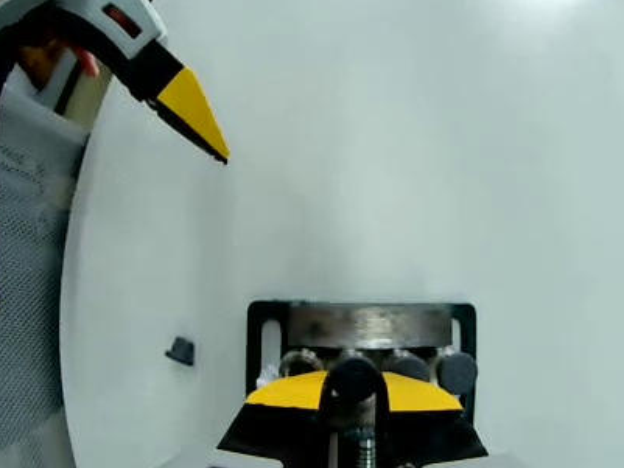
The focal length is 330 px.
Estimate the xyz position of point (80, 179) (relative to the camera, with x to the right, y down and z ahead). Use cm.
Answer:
(-19.9, -4.3, 22.8)

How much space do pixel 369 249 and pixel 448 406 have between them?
12.8 centimetres

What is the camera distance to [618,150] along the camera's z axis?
0.210 m

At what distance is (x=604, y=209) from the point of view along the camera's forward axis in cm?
19.7

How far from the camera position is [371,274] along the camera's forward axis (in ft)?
0.649

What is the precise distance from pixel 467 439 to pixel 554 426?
0.189 metres

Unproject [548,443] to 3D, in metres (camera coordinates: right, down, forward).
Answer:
(0.165, 0.158, 0.158)

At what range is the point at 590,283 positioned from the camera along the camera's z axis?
18.4 cm

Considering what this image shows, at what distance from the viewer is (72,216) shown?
221mm

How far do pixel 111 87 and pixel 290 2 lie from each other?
0.190 metres

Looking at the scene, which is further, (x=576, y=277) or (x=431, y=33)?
(x=431, y=33)

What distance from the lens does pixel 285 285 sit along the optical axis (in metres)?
0.199

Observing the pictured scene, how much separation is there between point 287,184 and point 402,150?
0.270 ft

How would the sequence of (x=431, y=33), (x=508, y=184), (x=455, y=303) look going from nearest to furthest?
1. (x=455, y=303)
2. (x=508, y=184)
3. (x=431, y=33)

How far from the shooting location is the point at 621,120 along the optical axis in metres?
0.218

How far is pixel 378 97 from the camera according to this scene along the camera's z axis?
0.750 feet

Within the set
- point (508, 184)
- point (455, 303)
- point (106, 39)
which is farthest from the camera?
point (508, 184)

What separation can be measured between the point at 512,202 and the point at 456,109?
0.084 metres

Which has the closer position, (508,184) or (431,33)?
(508,184)

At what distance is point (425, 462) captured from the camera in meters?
0.058

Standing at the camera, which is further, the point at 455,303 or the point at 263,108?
the point at 263,108

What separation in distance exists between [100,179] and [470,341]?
29.4 centimetres

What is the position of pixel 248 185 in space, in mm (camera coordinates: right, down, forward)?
(-43, -32, 216)
